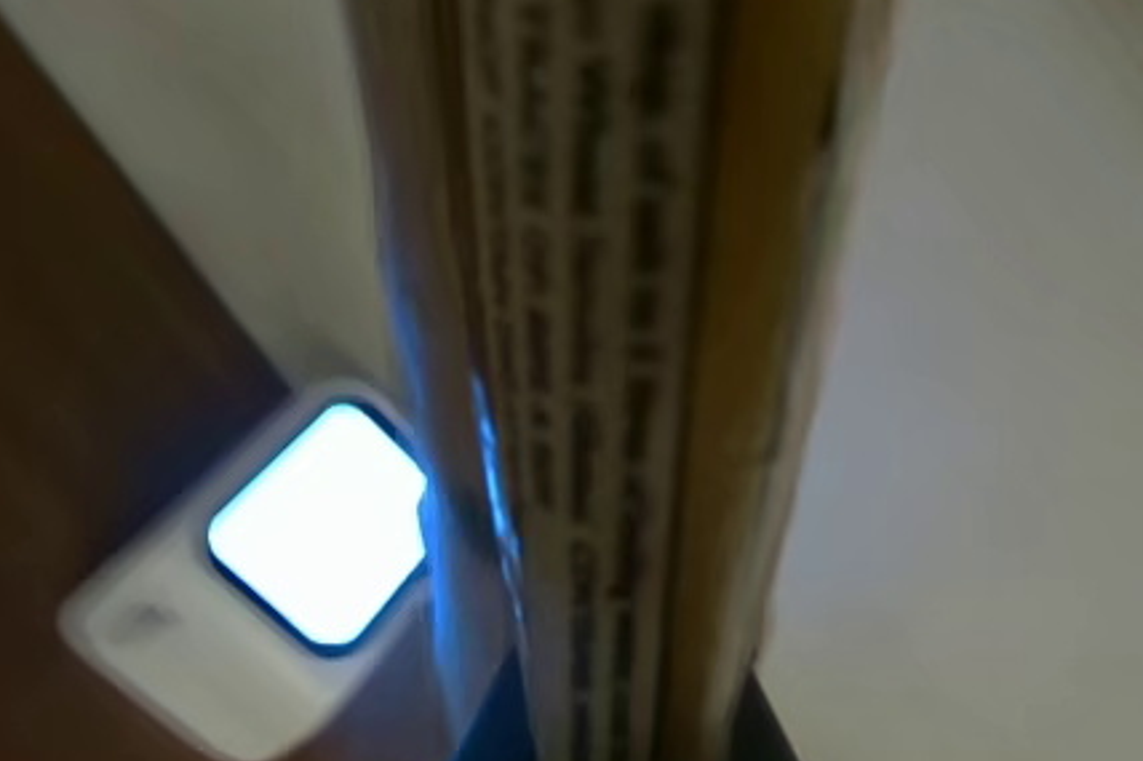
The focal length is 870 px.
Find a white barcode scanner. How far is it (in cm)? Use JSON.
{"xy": [247, 607], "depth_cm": 30.2}
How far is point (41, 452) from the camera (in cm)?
34.1
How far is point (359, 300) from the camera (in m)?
0.380
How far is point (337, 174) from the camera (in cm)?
35.7
